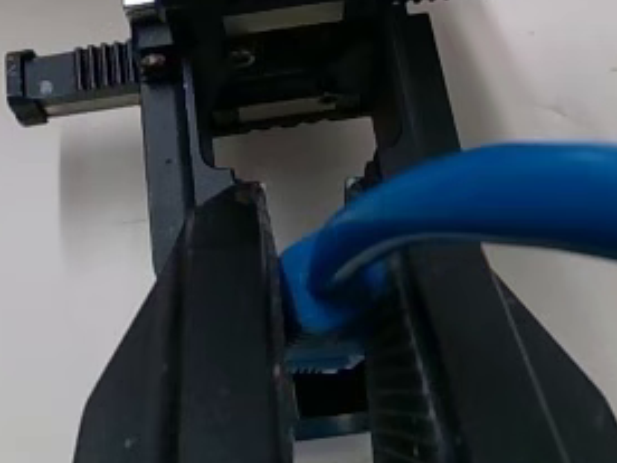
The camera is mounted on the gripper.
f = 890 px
The depth of the surface at 544,343 is 7 cm.
Looking through the camera, the surface at 287,435 is about 6 cm away.
As the crow flies, the surface at 115,271 to the surface at 544,343 is 12 cm.
The distance between the lens and the surface at 244,211 is 9 cm.
Straight-line distance, the surface at 524,61 to the surface at 338,88: 7 cm.
The surface at 115,271 appears at a camera distance of 18 cm.
The surface at 338,88 is at a depth of 15 cm.
Looking at the surface at 217,303 and the surface at 524,61, the one further back is the surface at 524,61.
